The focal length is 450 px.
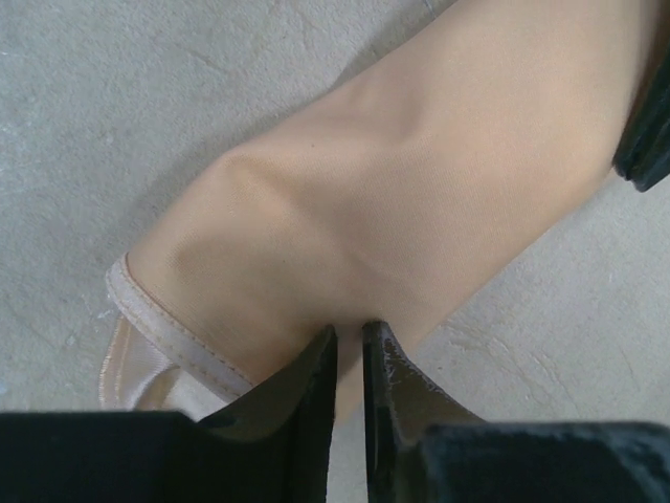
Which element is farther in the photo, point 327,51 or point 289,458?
point 327,51

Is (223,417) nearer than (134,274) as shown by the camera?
Yes

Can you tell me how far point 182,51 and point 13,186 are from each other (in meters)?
0.06

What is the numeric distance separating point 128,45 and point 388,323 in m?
0.11

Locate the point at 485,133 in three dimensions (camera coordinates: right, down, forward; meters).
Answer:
(0.042, -0.033, 0.122)

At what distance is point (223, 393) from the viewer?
13.3 centimetres

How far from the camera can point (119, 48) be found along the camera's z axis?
0.12 m

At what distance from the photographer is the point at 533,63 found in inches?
4.72

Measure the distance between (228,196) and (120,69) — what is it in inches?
1.73

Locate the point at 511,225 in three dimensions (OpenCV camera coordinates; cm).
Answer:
(5.3, -0.8, 13.1)

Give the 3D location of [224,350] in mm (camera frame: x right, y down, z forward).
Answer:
(-31, 28, 133)

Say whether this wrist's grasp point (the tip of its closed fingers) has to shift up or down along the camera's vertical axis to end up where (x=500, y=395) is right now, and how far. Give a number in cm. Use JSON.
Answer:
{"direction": "down", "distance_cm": 3.4}

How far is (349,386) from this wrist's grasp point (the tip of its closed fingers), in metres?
0.02

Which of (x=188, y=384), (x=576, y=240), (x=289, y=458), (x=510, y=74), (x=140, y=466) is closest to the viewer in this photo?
(x=140, y=466)

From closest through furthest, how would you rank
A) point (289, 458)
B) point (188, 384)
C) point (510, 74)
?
1. point (289, 458)
2. point (510, 74)
3. point (188, 384)

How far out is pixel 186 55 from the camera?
127mm

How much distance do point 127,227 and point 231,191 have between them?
0.04 metres

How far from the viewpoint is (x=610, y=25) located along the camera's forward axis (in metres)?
0.12

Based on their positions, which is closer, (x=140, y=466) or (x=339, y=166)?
(x=140, y=466)

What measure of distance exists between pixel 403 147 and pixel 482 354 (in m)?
0.10

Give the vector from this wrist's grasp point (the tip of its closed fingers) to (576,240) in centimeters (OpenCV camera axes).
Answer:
(8.9, -3.1, 2.4)

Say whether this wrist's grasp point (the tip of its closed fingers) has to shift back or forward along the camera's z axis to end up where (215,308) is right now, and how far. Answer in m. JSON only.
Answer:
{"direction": "back", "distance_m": 0.018}

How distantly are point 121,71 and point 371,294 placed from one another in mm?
92

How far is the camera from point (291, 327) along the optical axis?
138 millimetres

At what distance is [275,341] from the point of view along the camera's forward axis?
137 mm

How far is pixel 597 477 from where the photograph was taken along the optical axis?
0.098 feet

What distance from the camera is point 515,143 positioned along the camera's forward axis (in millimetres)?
123
